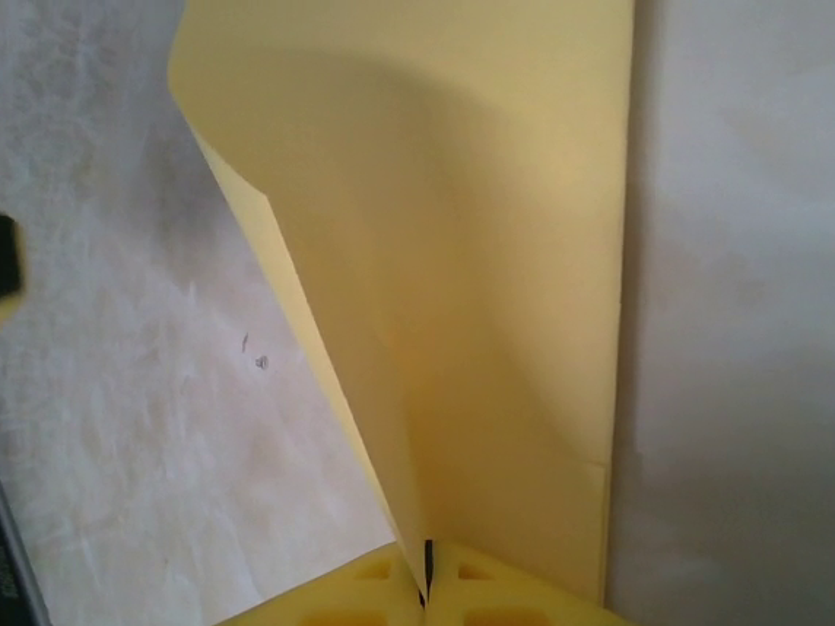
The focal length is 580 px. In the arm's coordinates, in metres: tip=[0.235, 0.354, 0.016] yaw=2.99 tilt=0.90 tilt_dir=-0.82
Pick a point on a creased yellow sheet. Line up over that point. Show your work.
Creased yellow sheet: pixel (415, 156)
Going straight down, the gripper lands at: (452, 565)
Gap right in the picture: about 0.005 m (measured in the arm's xy plane; from this camera angle, the point appears left of the landing spot)
Gap up in the picture: about 0.066 m
Picture right, in the arm's axes = (cos(yaw), sin(yaw)) = (cos(2.99), sin(2.99)) = (-0.989, 0.151)
Picture up, in the arm's axes = (-sin(yaw), cos(yaw)) = (-0.151, -0.989)
Move = gap right * picture right + gap up * picture up = 0.005 * (-0.989, 0.151) + 0.066 * (-0.151, -0.989) = (-0.015, -0.065) m
Target = tip + move = (0.235, 0.354) + (-0.015, -0.065) = (0.220, 0.289) m
Distance to move = sqrt((-0.015)^2 + (-0.065)^2) = 0.067 m
Lined up before moving (within 0.02 m)? 0.067 >= 0.02, so no
